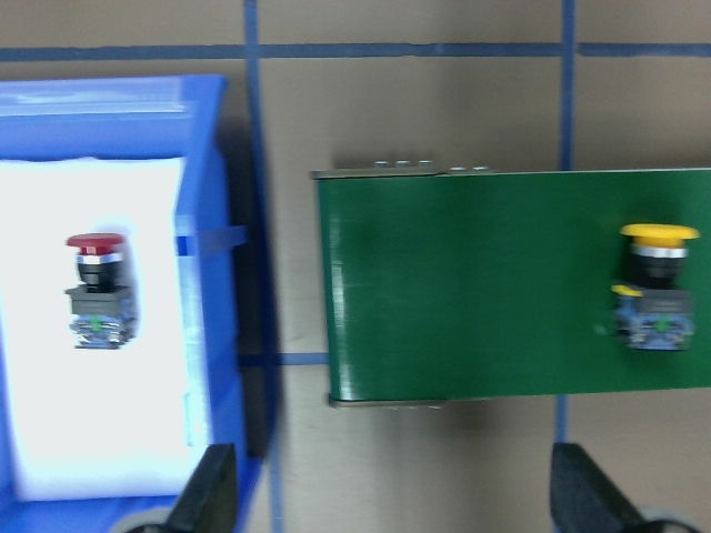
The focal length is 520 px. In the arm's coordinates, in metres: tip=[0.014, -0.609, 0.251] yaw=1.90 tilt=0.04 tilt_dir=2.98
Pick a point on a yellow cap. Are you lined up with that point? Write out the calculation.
Yellow cap: at (660, 235)
Where the gripper would land: (373, 333)
Gap right in the picture ≈ 0.186 m
Gap up in the picture ≈ 0.063 m
Picture right, in the arm's axes = (cos(yaw), sin(yaw)) = (cos(1.90), sin(1.90)) = (-0.323, 0.946)
Picture up, in the arm's axes = (-sin(yaw), cos(yaw)) = (-0.946, -0.323)
Move = gap right · picture right + gap up · picture up = 0.186 · (-0.323, 0.946) + 0.063 · (-0.946, -0.323) = (-0.120, 0.156) m
Goal = tip + move = (0.014, -0.609) + (-0.120, 0.156) = (-0.106, -0.453) m
Length of the move = √((-0.120)² + 0.156²) = 0.197 m
Lined up (within 0.02 m)? 0.197 ≥ 0.02, so no
